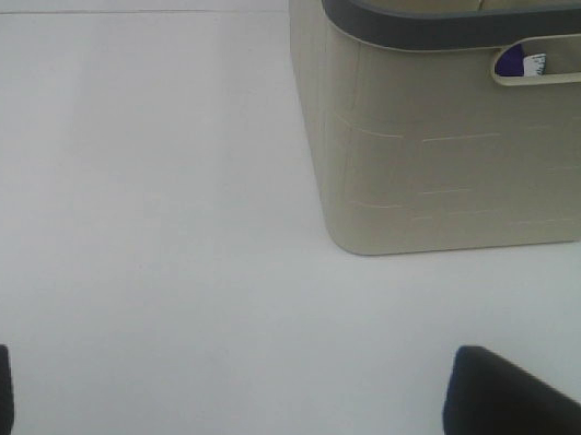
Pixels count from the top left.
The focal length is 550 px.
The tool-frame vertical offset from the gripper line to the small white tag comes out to six centimetres up.
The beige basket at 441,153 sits twenty-eight centimetres from the gripper's fingertips.
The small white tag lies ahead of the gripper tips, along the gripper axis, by twenty-one centimetres.
